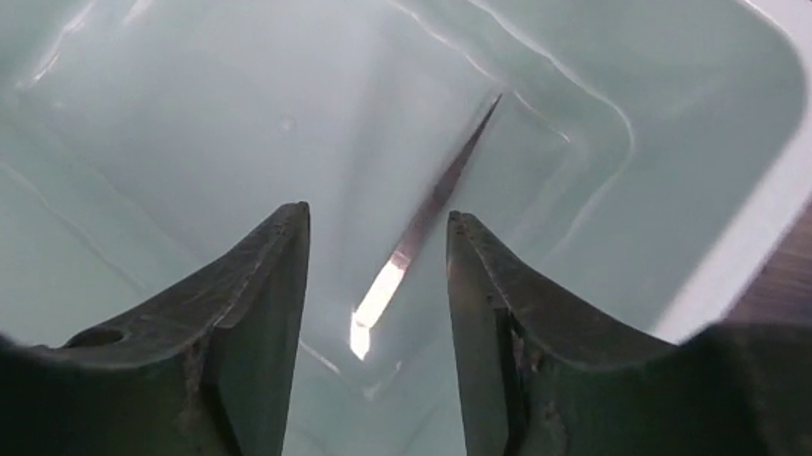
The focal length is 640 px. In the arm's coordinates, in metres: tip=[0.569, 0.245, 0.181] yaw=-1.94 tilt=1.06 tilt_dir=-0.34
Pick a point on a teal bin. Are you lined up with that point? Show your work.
Teal bin: at (144, 14)
Going straight down, the gripper lands at: (393, 241)
Offset right in the image ≈ -0.122 m
Offset up in the image ≈ 0.109 m
Image right, in the arm's axes = (cos(yaw), sin(yaw)) = (cos(-1.94), sin(-1.94)) = (-0.361, -0.933)
Image up, in the arm's axes = (-sin(yaw), cos(yaw)) = (0.933, -0.361)
Move = offset right * image right + offset up * image up = -0.122 * (-0.361, -0.933) + 0.109 * (0.933, -0.361) = (0.146, 0.074) m
New position = tip + move = (0.569, 0.245) + (0.146, 0.074) = (0.715, 0.319) m
Length of the move = sqrt(0.146^2 + 0.074^2) = 0.164 m
Lined up (within 0.02 m)? 0.164 >= 0.02, so no
